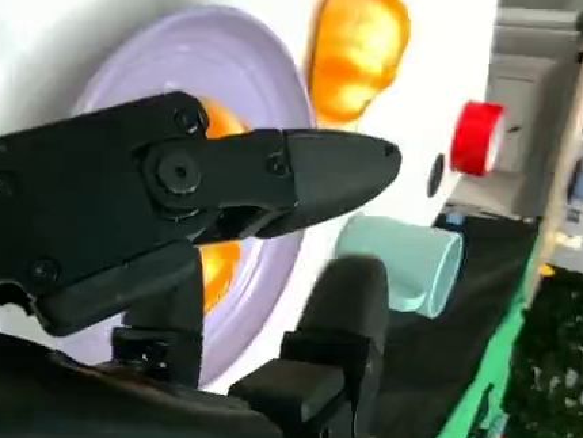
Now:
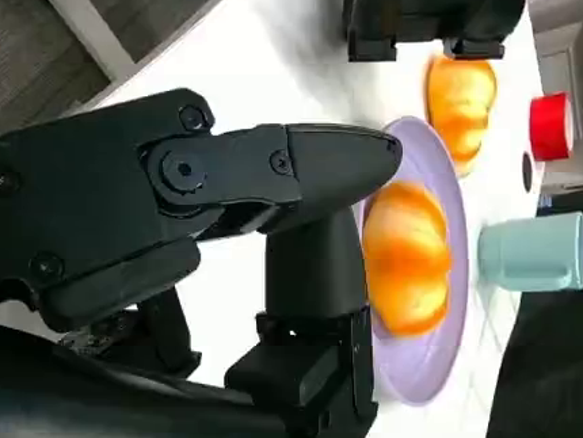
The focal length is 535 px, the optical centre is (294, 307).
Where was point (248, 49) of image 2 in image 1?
out of view
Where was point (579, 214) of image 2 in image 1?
[457, 235]
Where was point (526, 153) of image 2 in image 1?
[442, 156]
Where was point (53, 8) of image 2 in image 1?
out of view
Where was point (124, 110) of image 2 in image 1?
on the gripper
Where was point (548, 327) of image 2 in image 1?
[411, 343]
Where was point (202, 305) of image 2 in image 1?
out of view
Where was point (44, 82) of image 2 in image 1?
out of view
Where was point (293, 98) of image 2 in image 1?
out of view
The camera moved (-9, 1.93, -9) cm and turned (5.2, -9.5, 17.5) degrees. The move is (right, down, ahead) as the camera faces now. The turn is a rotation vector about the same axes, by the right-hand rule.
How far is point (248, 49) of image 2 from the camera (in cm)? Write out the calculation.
Same point in image 1: out of view, so can't triangulate
Estimated depth ≈ 25.0 cm
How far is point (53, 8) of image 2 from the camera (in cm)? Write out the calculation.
Same point in image 1: out of view, so can't triangulate
Estimated depth ≈ 89.5 cm
